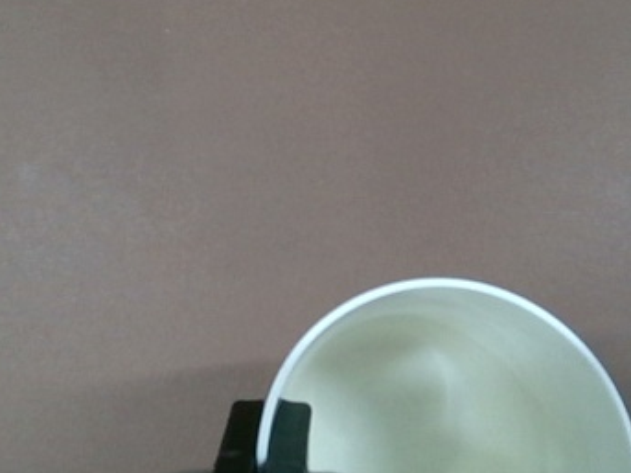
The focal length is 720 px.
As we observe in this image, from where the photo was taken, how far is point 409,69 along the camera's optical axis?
29.1 centimetres

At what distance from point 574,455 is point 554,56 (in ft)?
0.620

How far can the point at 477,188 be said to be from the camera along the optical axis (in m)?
0.284

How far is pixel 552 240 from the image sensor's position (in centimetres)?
28.1

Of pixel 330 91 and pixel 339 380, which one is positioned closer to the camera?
pixel 339 380

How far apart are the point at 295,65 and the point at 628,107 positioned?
137mm

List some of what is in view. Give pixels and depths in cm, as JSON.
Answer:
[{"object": "cup", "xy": [492, 435], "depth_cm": 18.0}]

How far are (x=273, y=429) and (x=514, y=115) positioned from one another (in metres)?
0.188

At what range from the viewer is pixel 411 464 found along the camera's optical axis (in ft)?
0.648

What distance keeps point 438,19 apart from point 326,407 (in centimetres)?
17.3

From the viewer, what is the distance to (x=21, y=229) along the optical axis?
283mm

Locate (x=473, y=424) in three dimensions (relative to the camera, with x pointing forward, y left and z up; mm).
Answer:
(185, -41, -48)

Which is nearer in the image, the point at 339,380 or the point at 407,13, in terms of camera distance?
the point at 339,380

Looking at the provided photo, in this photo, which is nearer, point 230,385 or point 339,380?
point 339,380

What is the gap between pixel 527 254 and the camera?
280 millimetres

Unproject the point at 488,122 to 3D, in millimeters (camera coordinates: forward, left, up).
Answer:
(287, -70, 46)

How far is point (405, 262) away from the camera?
28.0 cm

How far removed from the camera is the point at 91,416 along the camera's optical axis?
27.3cm
